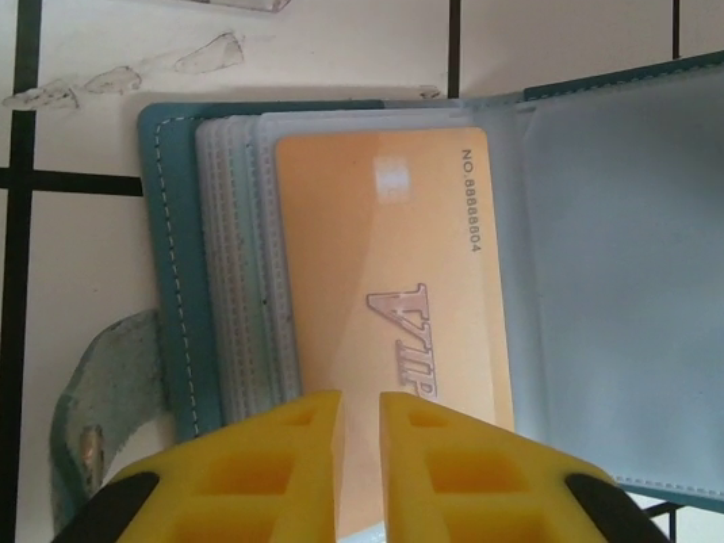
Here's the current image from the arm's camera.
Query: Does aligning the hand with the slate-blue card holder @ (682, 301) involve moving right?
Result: Yes.
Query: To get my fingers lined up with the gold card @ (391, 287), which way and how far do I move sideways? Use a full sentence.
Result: The horizontal offset in the image from the tool tip to the gold card @ (391, 287) is 0.7 centimetres to the right.
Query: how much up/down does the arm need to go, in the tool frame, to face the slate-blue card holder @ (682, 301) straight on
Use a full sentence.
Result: In the wrist view, the vertical jog that puts the tool tip in line with the slate-blue card holder @ (682, 301) is 0.3 centimetres up.
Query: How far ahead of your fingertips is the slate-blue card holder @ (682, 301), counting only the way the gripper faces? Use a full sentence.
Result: The slate-blue card holder @ (682, 301) lies ahead of the gripper tips, along the gripper axis, by 3.1 centimetres.
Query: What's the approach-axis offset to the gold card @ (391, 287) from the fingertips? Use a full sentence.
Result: The along-axis distance from the fingertips to the gold card @ (391, 287) works out to 3.4 centimetres.
